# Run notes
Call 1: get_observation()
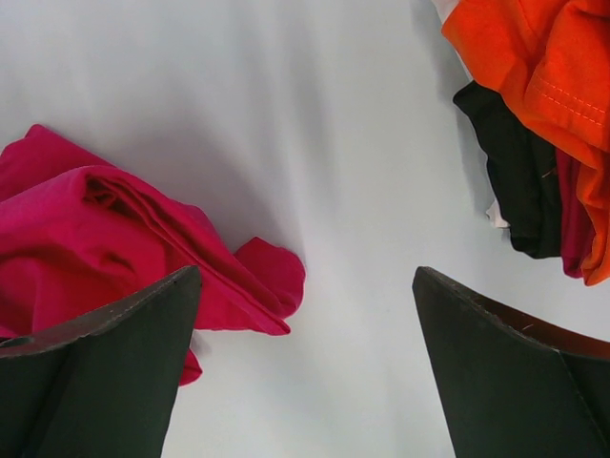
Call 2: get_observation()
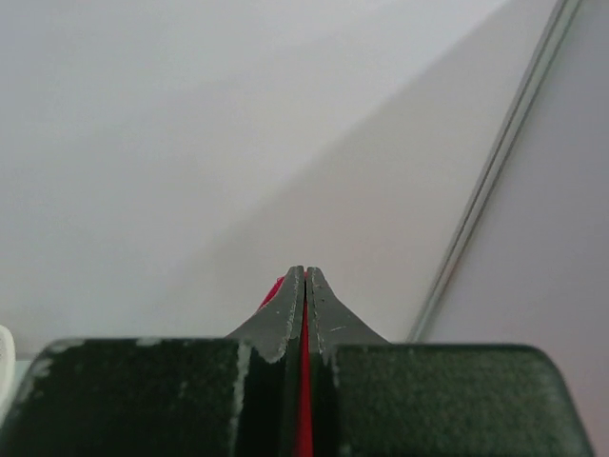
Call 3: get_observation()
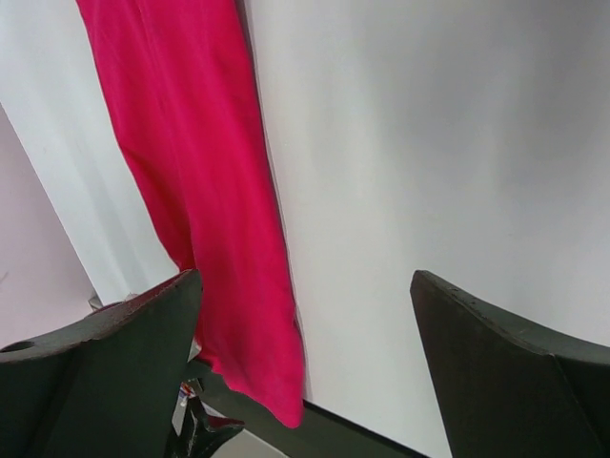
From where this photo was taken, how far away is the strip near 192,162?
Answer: 33.9 centimetres
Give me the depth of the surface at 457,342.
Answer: 10.2 centimetres
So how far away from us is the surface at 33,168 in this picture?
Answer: 70.7 centimetres
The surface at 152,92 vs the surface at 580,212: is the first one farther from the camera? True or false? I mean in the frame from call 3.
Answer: true
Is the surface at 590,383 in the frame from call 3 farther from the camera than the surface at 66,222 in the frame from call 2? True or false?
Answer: false
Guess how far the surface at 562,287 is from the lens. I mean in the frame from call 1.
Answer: 30.7 centimetres
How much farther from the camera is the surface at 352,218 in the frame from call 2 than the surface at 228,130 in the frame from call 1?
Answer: 45.0 centimetres
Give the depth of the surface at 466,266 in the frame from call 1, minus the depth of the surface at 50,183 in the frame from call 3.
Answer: -36.5 centimetres
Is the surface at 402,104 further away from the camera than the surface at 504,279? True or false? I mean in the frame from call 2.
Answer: false
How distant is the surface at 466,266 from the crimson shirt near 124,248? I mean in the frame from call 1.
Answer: 27.1 centimetres
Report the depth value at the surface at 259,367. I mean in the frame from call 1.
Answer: 33.9 centimetres
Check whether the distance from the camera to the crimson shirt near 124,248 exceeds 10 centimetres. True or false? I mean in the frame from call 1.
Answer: true
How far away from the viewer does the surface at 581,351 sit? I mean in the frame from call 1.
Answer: 6.7 centimetres
